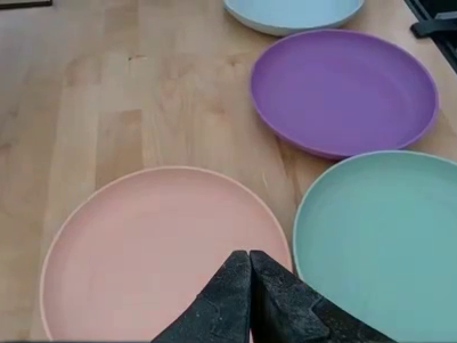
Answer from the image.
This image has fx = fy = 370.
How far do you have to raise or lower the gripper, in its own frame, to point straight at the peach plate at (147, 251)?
89 millimeters down
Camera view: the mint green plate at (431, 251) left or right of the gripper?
right
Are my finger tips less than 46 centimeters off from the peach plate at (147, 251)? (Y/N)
Y
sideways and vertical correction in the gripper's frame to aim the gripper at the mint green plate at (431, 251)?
172 millimeters right, 85 millimeters down
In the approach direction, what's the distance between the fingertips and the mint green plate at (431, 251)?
187 millimeters
